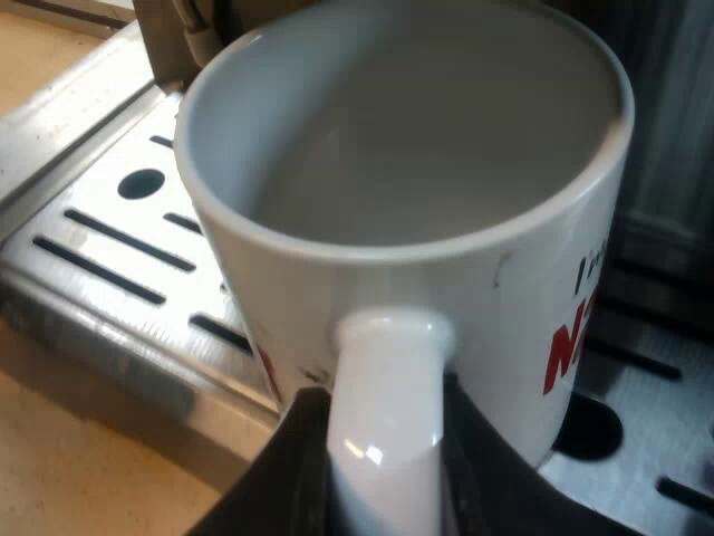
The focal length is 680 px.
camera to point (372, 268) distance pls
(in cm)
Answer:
Approx. 10.2 cm
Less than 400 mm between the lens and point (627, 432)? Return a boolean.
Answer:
True
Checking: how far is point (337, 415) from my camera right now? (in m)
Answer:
Approx. 0.095 m
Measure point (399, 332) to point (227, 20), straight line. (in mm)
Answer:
Approx. 198 mm
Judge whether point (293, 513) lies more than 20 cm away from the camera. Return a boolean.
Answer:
False
